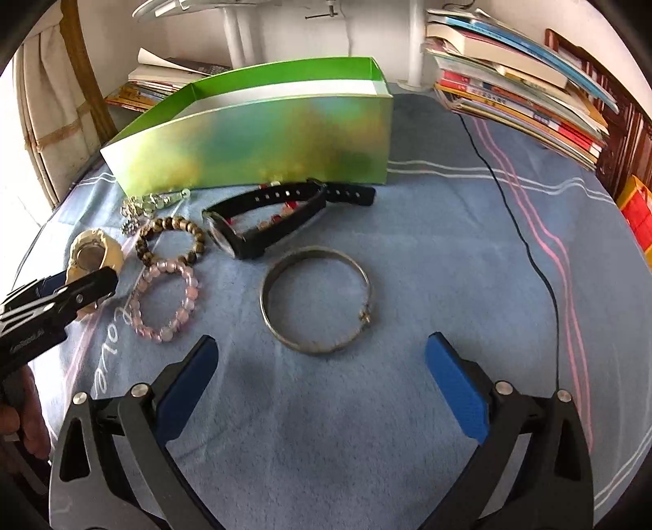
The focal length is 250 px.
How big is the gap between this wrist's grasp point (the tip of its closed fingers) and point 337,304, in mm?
17

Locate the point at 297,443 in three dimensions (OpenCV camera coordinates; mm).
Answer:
(-11, 80, 91)

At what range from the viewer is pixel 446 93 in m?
0.281

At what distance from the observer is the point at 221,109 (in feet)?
0.458

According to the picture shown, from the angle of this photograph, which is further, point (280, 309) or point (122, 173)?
point (122, 173)

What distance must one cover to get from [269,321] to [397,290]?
0.230 feet

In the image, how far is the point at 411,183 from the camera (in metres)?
0.184

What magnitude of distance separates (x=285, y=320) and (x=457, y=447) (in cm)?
11.0

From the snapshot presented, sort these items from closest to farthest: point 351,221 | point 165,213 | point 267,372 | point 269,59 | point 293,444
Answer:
1. point 293,444
2. point 267,372
3. point 351,221
4. point 165,213
5. point 269,59

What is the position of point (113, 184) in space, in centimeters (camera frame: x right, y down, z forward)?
(-29.7, -11.4, 25.1)

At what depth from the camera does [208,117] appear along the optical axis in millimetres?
144

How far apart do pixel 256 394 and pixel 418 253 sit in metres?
0.120

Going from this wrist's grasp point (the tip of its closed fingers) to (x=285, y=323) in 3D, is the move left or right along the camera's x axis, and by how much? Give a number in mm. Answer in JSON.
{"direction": "left", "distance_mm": 21}

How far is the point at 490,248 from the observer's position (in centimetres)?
14.3

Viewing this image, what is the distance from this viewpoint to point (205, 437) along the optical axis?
92mm

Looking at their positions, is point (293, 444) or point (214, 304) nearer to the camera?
point (293, 444)

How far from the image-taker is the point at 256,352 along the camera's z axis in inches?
4.66

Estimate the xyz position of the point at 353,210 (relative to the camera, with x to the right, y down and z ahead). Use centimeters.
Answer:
(2.2, -3.8, 17.1)

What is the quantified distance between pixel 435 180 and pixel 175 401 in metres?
0.221

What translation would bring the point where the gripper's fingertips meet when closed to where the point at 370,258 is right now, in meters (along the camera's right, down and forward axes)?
(0.027, -0.040, 0.017)

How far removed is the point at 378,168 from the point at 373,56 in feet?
1.368

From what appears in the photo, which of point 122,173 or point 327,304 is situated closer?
point 327,304

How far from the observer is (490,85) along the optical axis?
207mm

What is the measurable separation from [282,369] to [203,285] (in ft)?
0.241

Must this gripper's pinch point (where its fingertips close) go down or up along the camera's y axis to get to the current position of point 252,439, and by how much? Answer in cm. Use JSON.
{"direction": "down", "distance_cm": 4.4}

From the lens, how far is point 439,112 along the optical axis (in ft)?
0.873

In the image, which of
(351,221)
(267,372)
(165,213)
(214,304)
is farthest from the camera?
(165,213)
